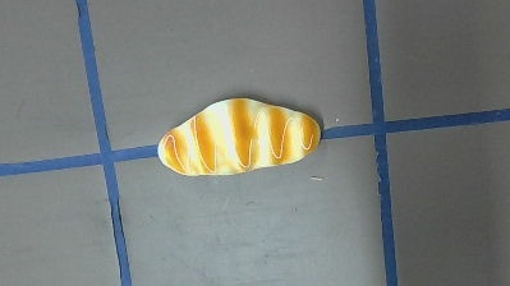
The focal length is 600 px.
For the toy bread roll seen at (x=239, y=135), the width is 6.1 cm.
